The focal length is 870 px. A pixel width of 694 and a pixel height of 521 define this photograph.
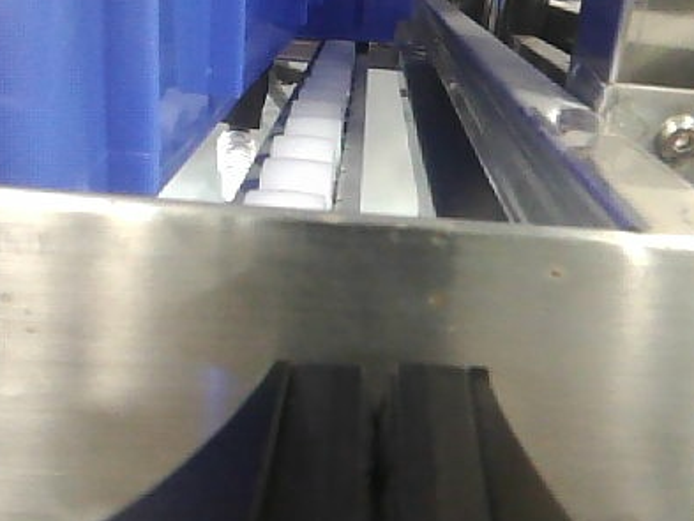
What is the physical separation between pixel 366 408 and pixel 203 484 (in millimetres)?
24

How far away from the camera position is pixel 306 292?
0.103 m

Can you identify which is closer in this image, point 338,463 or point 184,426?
point 338,463

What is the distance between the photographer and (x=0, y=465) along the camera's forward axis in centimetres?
12.3

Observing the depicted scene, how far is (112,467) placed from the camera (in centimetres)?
11.7

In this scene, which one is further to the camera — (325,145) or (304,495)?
(325,145)

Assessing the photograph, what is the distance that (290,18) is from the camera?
0.410 meters

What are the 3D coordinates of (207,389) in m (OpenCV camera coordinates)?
(-0.017, 0.016, 0.108)

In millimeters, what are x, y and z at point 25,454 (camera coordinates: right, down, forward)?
(-44, 26, 121)

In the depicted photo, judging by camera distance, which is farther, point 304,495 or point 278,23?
point 278,23

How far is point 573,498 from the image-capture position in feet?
0.384

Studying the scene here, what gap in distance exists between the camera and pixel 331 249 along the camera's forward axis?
3.97 inches

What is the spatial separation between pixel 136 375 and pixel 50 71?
0.044 meters

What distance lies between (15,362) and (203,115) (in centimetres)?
14.6

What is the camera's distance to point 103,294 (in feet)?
0.353

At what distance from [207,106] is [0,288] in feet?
0.495

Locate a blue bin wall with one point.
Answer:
(27,15)

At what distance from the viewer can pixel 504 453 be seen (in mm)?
91
